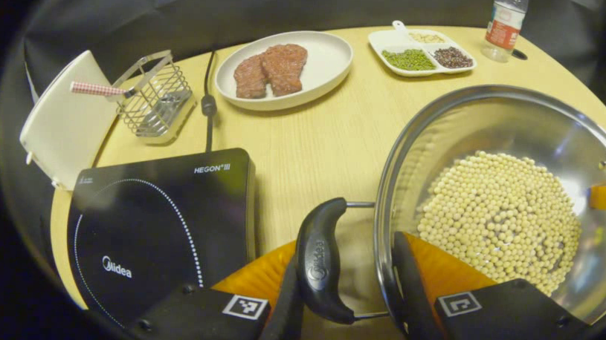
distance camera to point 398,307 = 9 cm
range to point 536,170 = 16 cm
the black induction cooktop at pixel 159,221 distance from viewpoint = 18 cm
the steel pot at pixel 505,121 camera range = 16 cm
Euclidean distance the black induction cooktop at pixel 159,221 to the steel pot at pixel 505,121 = 34 cm
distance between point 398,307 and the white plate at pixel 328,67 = 36 cm
